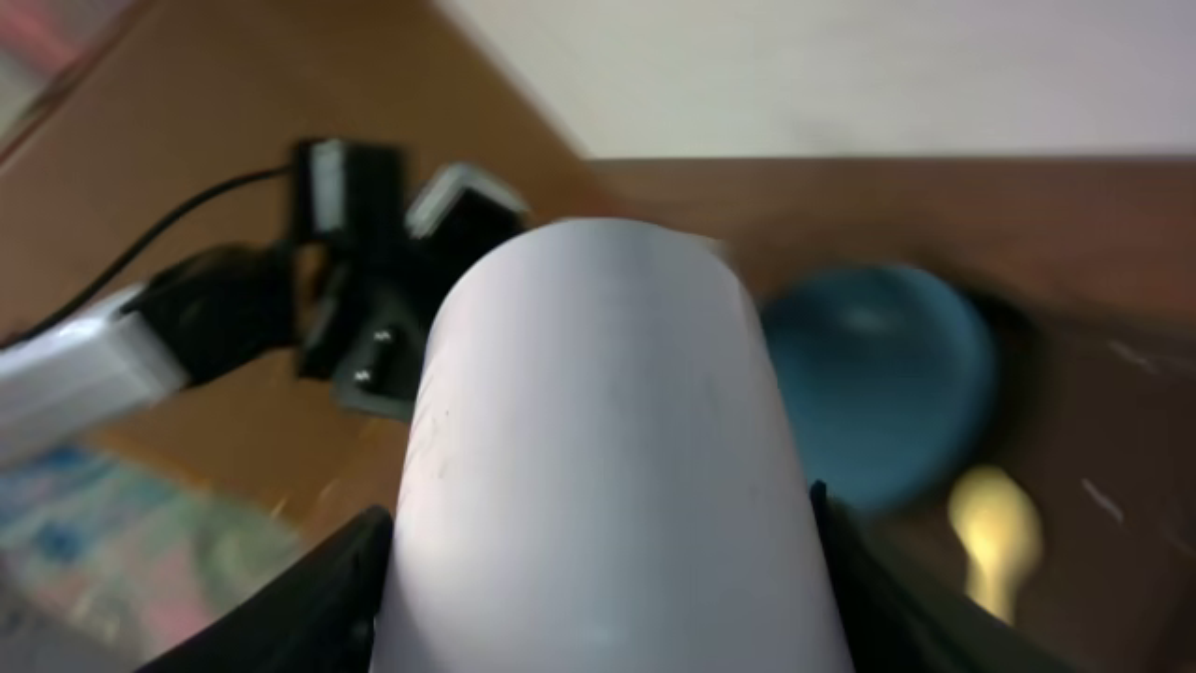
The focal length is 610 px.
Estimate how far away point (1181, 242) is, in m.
0.35
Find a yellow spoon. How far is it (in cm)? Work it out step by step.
Pixel: (995, 515)
Edge pixels: (982, 465), (1014, 608)
Span in the image = √((1014 − 982)² + (608 − 465)²) = 147 px
Actual span ≈ 7.8 cm
Distance from the camera = focal length × actual span / span in the image = 610 × 7.8 / 147 = 32.4 cm
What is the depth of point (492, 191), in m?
0.30
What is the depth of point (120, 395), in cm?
32.0
